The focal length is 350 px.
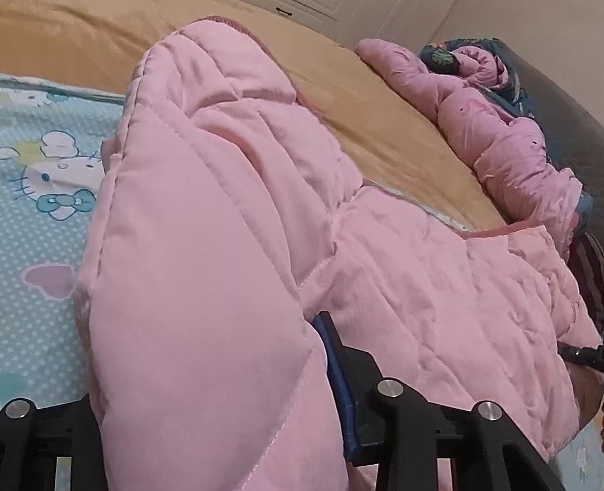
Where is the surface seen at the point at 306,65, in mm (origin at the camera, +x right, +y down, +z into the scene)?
(25, -483, 844)

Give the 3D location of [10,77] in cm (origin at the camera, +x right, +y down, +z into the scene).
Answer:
(-32.3, -19.4, 25.0)

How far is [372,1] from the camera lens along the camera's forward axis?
208.4cm

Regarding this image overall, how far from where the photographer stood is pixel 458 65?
4.068 feet

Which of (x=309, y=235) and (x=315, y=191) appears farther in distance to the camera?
(x=315, y=191)

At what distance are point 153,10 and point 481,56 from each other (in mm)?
1346

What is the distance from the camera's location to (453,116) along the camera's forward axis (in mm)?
1133

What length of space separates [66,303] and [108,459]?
175 mm

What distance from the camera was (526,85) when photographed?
1.480 meters

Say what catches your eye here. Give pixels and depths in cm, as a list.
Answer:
- tan blanket (393, 151): 70.2 cm
- bed (97, 16): 46.6 cm

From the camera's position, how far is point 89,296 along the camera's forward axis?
2.48 inches

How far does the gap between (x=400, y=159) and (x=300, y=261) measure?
0.620 m

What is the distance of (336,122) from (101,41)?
1.441 ft

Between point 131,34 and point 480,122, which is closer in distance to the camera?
point 131,34

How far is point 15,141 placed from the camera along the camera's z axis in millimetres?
219

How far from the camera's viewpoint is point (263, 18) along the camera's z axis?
1.099 metres

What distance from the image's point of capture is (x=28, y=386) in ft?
0.444

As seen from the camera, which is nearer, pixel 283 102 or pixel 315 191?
pixel 315 191
